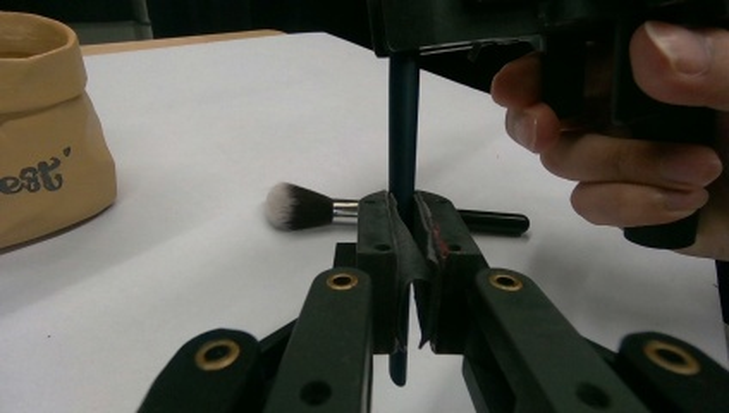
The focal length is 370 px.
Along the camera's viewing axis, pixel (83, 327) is 5.3in out.
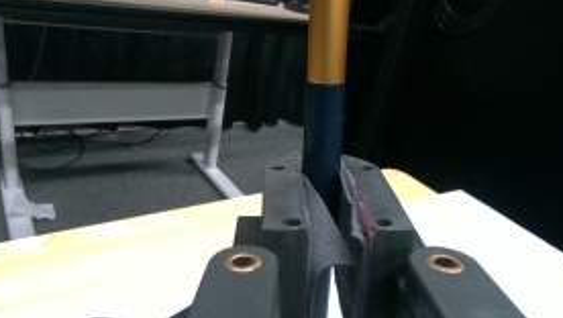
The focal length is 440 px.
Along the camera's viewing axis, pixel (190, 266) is 13.8in out.
